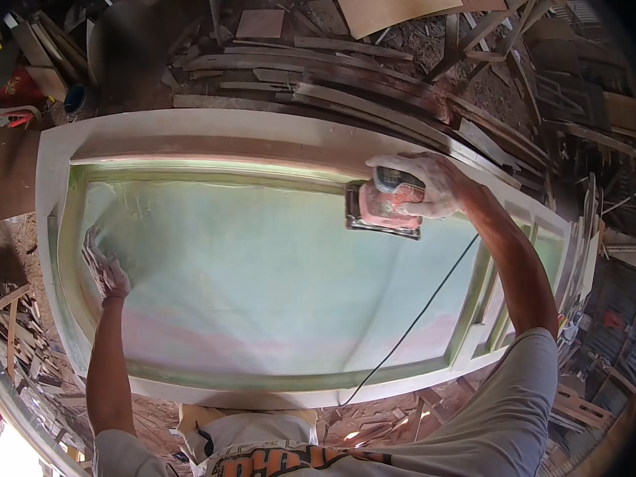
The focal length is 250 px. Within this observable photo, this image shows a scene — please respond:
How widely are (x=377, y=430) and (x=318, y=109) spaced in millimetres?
2839

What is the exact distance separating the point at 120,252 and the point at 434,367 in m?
0.99

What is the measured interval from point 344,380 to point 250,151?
64.6 cm

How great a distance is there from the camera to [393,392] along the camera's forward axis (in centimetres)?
67.1

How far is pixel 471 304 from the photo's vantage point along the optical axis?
67.9 cm

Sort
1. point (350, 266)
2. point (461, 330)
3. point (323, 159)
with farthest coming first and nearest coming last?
point (461, 330)
point (350, 266)
point (323, 159)

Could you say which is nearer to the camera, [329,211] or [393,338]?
[329,211]

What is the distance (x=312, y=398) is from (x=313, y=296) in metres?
0.33

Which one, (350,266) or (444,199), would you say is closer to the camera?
(444,199)

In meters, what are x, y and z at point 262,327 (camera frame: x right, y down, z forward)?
(-0.124, 0.202, 0.519)

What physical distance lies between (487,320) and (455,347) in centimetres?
18.5

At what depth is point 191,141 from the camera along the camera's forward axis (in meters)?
0.39

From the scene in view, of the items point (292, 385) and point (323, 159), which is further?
point (292, 385)

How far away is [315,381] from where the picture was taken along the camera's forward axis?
0.60 metres

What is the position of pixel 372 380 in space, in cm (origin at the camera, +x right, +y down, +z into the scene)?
(17.3, 42.7, 64.0)

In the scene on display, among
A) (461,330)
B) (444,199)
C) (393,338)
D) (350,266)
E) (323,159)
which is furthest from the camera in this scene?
(461,330)

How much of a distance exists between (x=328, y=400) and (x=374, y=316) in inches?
12.20

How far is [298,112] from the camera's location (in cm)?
107.2

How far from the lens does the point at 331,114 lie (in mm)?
1098

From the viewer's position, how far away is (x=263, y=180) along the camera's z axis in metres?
0.46

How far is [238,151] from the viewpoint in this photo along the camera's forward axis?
41.9 cm

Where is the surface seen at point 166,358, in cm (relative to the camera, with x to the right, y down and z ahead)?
(-37.1, 29.6, 46.4)

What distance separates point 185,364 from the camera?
484mm
